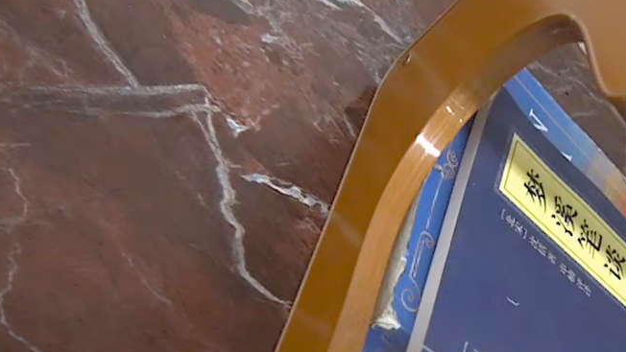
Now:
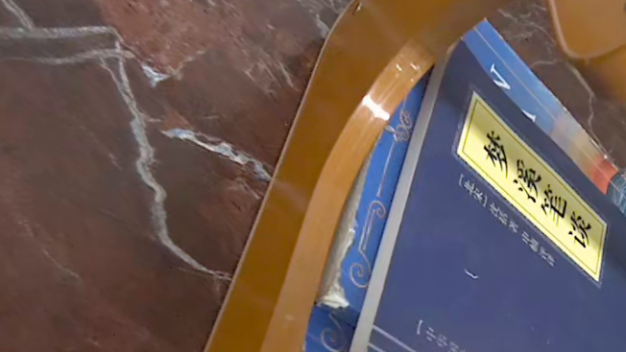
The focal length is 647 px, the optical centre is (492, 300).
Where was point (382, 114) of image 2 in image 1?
[433, 151]
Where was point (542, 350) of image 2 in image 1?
out of view
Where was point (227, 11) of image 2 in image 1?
[298, 70]
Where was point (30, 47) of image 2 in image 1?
[135, 103]
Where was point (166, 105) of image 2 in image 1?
[246, 152]
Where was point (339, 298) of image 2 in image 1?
[391, 320]
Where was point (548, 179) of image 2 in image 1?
[584, 215]
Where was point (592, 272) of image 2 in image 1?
out of view
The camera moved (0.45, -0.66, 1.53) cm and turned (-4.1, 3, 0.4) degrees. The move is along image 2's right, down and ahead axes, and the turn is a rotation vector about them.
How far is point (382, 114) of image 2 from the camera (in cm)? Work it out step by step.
Match in image 1: (433, 151)
Lens distortion: small, but non-square pixels can throw off triangulation
Depth by eye ≈ 19.6 cm
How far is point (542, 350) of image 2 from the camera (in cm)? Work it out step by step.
Match in image 1: out of view, so can't triangulate
Depth by eye ≈ 24.8 cm
